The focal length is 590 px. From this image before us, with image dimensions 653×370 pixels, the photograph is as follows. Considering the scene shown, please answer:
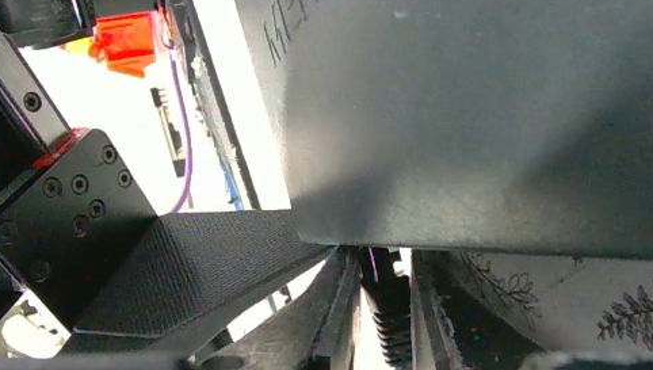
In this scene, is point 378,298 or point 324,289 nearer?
point 324,289

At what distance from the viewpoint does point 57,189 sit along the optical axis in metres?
0.180

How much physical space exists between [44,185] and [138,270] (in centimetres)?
3.8

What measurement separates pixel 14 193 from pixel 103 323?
44 mm

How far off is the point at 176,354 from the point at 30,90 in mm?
88

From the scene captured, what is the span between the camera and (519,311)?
113 millimetres

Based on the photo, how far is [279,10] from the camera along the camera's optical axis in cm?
12.6

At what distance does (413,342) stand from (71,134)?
0.127 metres

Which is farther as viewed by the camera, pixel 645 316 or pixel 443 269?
pixel 443 269

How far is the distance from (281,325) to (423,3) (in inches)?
2.04

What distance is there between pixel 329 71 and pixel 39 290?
116mm

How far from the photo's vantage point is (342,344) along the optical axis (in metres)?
0.104

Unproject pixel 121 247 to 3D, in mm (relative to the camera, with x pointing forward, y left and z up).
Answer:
(200, 66, -20)

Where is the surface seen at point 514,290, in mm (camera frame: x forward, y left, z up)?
(113, -37, -21)

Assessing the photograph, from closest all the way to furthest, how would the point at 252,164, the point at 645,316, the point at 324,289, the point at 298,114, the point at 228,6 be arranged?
1. the point at 645,316
2. the point at 324,289
3. the point at 298,114
4. the point at 228,6
5. the point at 252,164

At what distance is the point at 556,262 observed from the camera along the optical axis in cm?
9.7

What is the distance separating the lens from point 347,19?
0.094 m

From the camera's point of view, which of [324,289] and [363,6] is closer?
[363,6]

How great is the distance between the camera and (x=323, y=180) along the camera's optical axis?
0.128m

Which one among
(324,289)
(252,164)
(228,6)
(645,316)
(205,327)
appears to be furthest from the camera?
(252,164)

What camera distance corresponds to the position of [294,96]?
13.2 centimetres

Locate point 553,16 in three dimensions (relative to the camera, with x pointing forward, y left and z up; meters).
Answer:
(0.051, -0.021, 0.015)

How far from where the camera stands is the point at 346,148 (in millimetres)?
110
